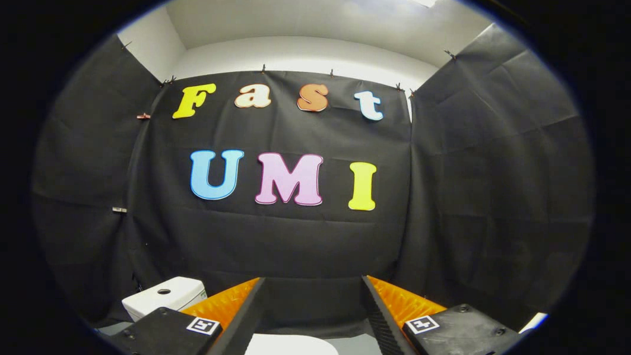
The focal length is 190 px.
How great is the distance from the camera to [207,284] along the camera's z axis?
2.551ft

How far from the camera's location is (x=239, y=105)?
3.402 feet

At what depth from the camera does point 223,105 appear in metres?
1.02

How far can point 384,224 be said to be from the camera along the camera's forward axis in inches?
39.77

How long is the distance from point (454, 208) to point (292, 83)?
4.000ft

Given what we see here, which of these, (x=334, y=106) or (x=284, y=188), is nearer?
(x=284, y=188)

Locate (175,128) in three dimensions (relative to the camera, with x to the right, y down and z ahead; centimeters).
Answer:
(-87.8, -38.7, 96.0)

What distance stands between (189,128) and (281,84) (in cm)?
65.1

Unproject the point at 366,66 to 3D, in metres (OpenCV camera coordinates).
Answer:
(0.385, -1.005, 1.235)

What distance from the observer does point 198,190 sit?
897mm

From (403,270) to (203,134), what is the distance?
148.5cm

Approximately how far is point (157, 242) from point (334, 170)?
1144mm

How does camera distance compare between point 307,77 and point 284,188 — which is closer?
point 284,188

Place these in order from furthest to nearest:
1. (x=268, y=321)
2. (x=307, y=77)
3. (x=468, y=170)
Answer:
(x=307, y=77) → (x=268, y=321) → (x=468, y=170)

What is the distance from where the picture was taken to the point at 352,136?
109.8cm

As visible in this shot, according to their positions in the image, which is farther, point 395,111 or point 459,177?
point 395,111

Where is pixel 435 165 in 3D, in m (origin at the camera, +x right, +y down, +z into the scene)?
(0.647, -0.090, 0.912)

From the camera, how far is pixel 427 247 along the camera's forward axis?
850mm

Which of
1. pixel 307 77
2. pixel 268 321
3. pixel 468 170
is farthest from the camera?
pixel 307 77

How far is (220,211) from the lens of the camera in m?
0.89

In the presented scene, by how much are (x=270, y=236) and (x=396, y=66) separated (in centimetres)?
172.8

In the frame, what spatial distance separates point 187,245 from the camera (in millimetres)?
809

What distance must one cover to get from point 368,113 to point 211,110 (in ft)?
3.17
